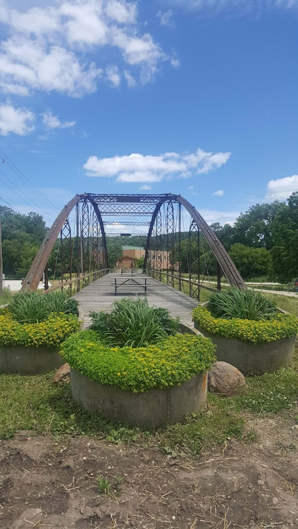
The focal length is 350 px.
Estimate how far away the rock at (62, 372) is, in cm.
397.9
